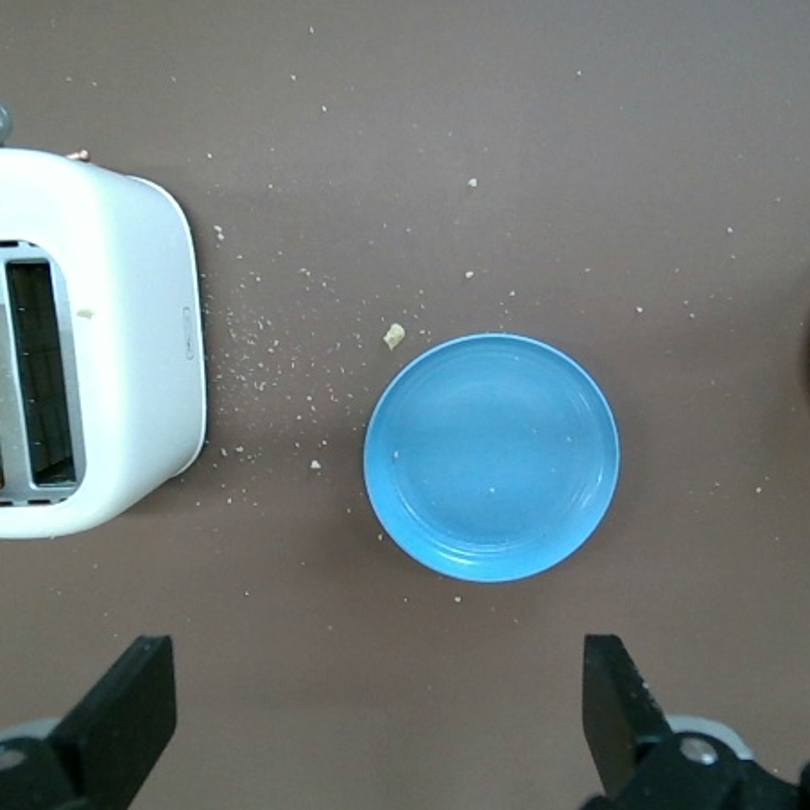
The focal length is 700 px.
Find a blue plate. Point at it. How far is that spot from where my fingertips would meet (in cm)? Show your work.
Where the fingertips would meet: pixel (381, 650), depth ≈ 16.4 cm
Blue plate: pixel (493, 438), depth ≈ 55.2 cm
Ahead = object depth − fingertip depth = 55.2 − 16.4 = 38.8 cm
Right of the fingertips ≈ 6.5 cm
Down from the fingertips ≈ -2.2 cm
Straight-line distance = √(ahead² + right² + down²) = √(38.8² + 6.5² + (-2.2)²) = 39.4 cm
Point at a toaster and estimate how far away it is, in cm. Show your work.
Pixel: (74, 253)
Opposite edges: (25, 149), (61, 535)
Size in pixels = √((61 − 25)² + (535 − 149)²) = 388 px
Actual size ≈ 21.5 cm
Distance = focal length × actual size / size in pixels = 700 × 21.5 / 388 = 38.8 cm
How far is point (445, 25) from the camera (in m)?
0.511
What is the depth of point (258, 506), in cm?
56.4
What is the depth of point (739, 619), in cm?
58.5
